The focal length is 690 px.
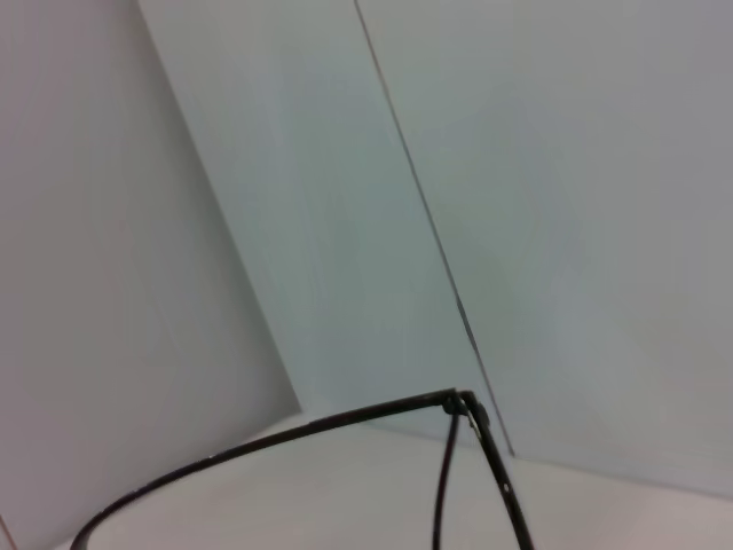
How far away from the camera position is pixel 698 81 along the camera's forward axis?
1.189ft

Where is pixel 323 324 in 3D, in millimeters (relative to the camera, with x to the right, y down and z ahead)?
(-59, 55, 797)

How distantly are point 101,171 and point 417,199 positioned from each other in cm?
42.1

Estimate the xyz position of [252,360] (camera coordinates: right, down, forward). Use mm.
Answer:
(-160, 110, 911)

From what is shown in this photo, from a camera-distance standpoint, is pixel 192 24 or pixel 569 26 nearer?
pixel 569 26

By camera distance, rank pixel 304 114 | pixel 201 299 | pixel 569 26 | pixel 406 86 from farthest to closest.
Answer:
1. pixel 201 299
2. pixel 304 114
3. pixel 406 86
4. pixel 569 26

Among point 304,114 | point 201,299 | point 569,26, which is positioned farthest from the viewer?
point 201,299

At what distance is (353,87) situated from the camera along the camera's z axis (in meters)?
0.58

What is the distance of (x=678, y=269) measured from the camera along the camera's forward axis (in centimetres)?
41.3

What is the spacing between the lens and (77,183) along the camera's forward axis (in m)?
0.78

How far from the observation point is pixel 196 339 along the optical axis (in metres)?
0.87

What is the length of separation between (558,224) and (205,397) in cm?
55.9

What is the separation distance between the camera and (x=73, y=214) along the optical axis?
0.78 m

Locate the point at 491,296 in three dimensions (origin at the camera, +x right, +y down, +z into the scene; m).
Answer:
(0.093, 0.015, 0.548)

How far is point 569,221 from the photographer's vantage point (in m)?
0.46

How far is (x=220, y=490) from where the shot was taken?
0.78 meters

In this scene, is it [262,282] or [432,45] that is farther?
[262,282]

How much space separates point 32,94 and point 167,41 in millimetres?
158

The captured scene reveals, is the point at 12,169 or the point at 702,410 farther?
the point at 12,169

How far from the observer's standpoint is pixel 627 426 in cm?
50.3

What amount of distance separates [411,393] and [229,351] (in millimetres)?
293

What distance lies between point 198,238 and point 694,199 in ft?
2.04

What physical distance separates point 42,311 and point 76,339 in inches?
1.87
